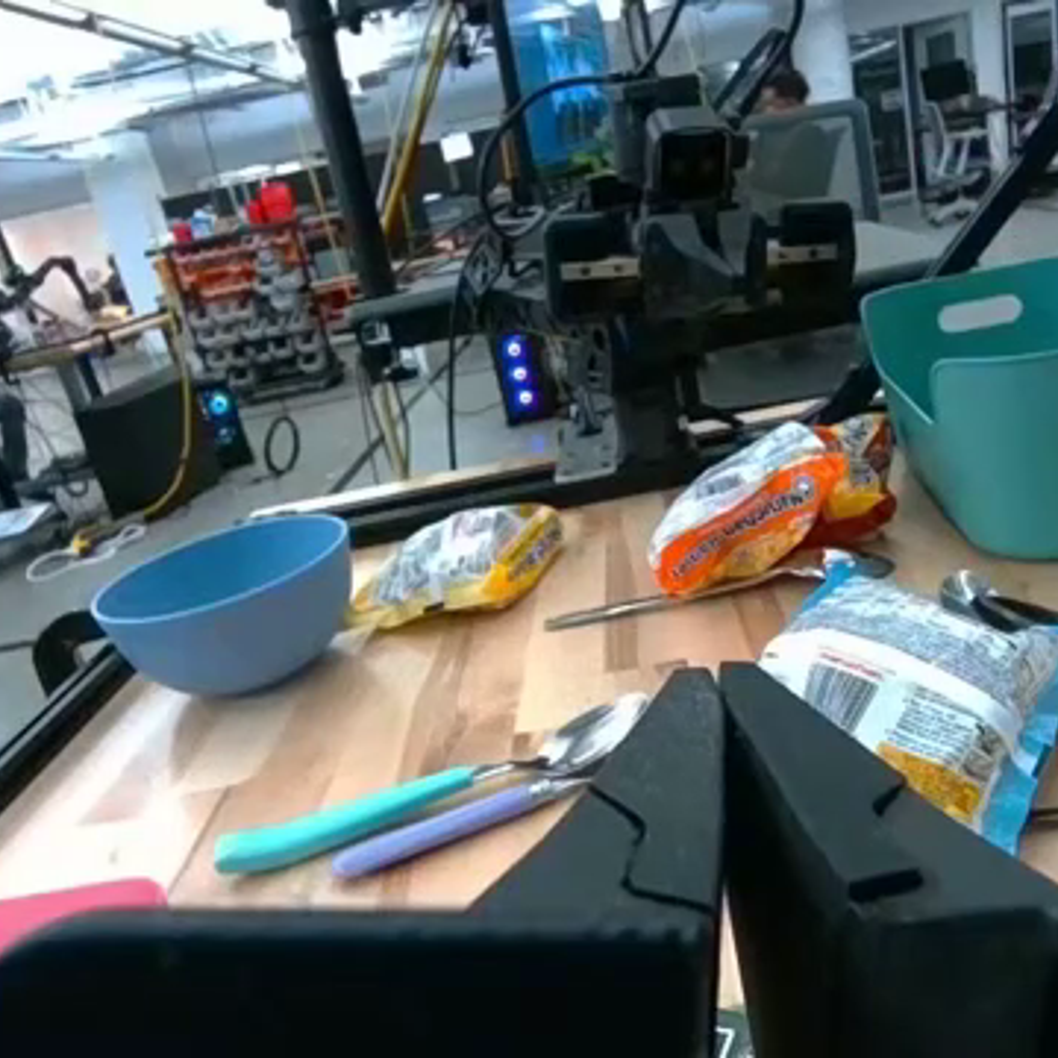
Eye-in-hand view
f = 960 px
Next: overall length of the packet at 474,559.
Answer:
12.4 centimeters
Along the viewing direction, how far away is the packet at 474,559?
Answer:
57.6 centimeters
